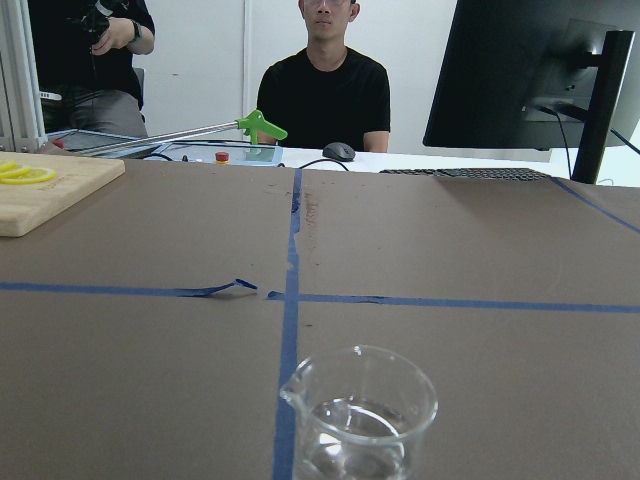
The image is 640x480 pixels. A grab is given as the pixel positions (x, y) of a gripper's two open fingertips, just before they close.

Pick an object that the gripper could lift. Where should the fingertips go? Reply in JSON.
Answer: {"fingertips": [[339, 477], [355, 432]]}

